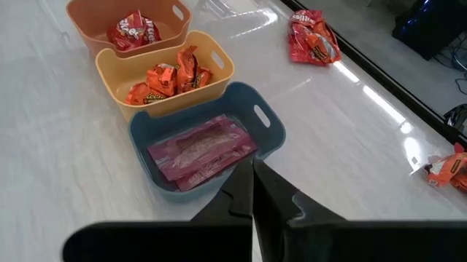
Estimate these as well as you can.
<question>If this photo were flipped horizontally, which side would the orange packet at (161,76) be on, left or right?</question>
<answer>right</answer>
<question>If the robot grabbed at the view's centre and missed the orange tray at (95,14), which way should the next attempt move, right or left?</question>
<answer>left</answer>
